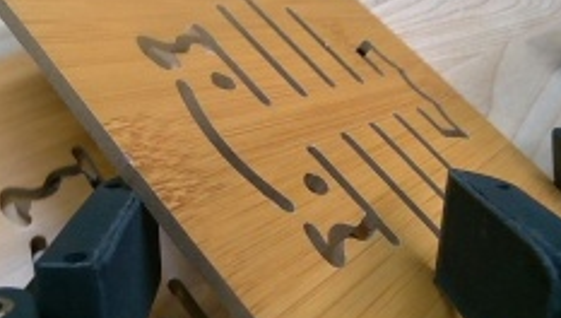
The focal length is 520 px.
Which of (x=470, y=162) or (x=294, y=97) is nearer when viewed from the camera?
(x=294, y=97)

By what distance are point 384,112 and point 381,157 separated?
0.025 meters

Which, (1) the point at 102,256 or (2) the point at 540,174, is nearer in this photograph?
(1) the point at 102,256

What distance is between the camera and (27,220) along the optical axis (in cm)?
11.3

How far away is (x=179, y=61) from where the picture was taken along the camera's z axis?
0.104 m

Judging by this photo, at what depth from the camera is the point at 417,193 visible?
121 millimetres

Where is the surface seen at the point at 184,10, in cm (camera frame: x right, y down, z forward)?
(-2.3, -3.5, 12.3)

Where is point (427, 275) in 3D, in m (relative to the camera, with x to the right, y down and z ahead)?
(0.028, 0.022, 0.100)

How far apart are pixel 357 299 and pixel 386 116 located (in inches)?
2.72

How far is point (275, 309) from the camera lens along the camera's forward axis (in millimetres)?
77

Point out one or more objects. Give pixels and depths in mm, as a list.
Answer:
- top board [304,109]: 120 mm

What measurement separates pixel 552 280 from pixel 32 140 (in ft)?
0.370

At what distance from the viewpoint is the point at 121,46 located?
0.098 meters

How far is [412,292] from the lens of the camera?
0.312 feet

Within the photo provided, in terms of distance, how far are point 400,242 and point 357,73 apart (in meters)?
0.067

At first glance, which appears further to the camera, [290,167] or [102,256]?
[290,167]

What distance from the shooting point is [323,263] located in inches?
3.48

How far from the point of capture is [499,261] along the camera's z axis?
3.11 inches
